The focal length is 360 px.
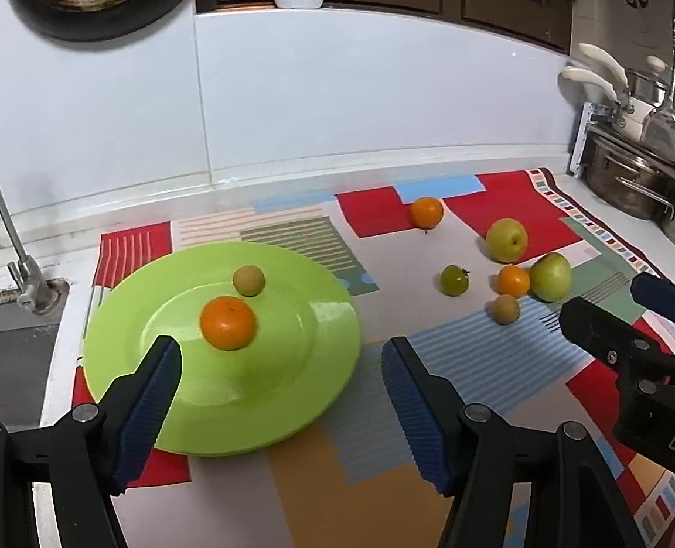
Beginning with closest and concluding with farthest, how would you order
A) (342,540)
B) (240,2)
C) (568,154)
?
(342,540), (240,2), (568,154)

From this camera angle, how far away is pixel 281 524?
0.564 ft

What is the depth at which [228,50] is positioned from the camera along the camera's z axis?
32.0 cm

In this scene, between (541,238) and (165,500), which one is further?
(541,238)

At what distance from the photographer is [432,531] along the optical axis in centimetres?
17.2

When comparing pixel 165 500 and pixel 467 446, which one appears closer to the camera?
pixel 467 446

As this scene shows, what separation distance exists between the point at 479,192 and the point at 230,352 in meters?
0.427

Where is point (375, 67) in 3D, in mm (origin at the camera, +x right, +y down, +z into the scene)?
(57, -257, 399)

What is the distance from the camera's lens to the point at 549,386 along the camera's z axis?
0.844 feet

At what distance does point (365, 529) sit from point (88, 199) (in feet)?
1.427

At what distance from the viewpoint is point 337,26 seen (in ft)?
1.140

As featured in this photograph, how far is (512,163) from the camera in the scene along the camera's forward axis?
0.572 m

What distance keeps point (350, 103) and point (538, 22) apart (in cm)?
50.1

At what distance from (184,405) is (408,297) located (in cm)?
21.7

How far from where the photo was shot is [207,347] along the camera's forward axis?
0.876 feet

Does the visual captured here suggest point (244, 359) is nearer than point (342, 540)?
No

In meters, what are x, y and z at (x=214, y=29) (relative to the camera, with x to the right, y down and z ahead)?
(-0.121, -0.258, 0.299)

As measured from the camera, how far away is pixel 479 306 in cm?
33.2

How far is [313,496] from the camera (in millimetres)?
188

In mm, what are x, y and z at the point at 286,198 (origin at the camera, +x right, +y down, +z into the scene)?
(-63, -95, 442)

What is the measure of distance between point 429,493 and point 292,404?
10.9cm

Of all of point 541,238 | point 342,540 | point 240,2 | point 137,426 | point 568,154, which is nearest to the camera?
point 137,426

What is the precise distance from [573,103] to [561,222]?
0.333m
